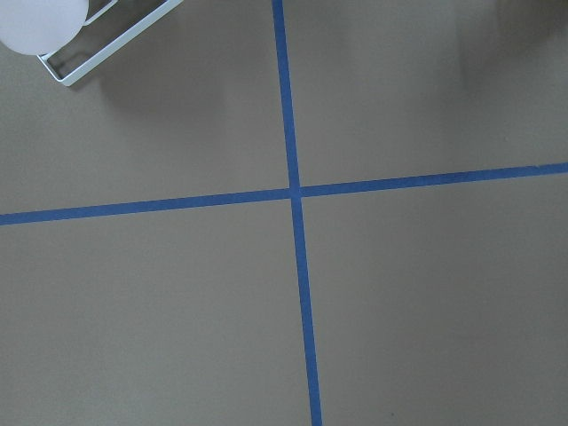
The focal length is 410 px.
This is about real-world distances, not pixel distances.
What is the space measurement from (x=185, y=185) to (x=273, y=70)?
13.7 cm

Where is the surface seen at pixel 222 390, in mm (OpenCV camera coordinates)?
(-59, 165, 389)

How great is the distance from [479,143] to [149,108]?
316 millimetres

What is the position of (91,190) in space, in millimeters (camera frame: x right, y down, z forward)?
(-181, -24, 388)

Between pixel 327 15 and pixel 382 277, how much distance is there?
0.255 metres

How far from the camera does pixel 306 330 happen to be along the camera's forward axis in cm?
39.1

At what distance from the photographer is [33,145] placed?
38.7 centimetres

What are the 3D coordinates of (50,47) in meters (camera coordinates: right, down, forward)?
(-0.172, -0.124, 0.302)

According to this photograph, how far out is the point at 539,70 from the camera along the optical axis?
396mm

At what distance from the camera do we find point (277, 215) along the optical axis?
1.284ft

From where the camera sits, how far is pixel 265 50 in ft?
1.285

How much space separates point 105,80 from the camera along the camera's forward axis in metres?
0.388

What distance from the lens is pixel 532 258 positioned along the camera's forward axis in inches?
15.58

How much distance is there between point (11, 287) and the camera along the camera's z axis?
386 millimetres

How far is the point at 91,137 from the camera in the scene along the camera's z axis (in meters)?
0.388

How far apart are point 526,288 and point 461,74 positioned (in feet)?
0.704

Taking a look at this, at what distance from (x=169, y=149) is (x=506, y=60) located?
33.4 centimetres

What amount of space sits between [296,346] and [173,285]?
13.0cm
